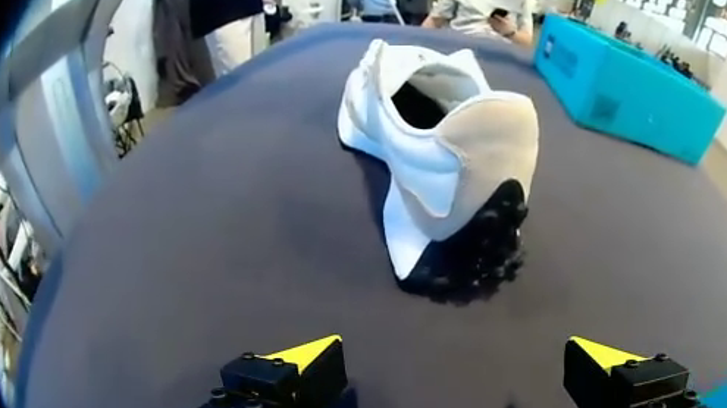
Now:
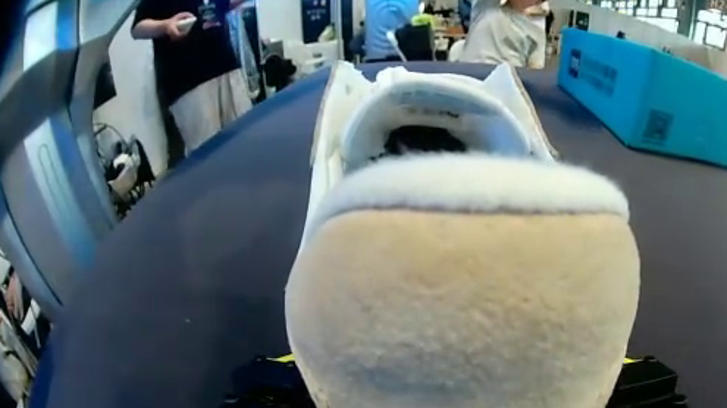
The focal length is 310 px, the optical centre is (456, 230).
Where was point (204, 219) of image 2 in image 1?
[220, 143]
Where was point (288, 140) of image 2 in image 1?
[290, 86]
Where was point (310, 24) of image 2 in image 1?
out of view
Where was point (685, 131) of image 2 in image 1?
[632, 117]
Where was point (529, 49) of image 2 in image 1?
[521, 25]
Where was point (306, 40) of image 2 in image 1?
out of view
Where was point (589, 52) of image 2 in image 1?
[561, 38]
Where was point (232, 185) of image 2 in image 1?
[243, 119]
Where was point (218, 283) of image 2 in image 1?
[233, 186]
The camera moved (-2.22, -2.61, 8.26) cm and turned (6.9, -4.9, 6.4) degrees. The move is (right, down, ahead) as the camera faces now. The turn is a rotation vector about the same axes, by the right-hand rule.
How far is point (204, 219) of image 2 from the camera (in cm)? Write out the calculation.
Match in image 1: (220, 143)
Lens distortion: too large to triangulate
Estimated depth: about 21.4 cm
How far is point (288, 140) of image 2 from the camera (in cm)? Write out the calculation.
Match in image 1: (290, 86)
Lens distortion: too large to triangulate
Estimated depth: about 34.4 cm
